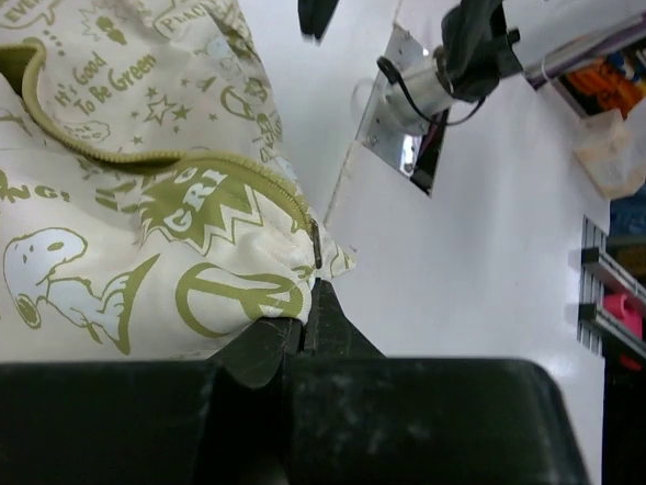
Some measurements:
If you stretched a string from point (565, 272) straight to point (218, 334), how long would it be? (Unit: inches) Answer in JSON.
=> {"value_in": 28.9}
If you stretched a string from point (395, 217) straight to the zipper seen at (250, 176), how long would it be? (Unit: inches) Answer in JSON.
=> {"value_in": 14.8}
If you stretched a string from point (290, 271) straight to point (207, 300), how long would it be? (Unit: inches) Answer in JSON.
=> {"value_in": 1.1}
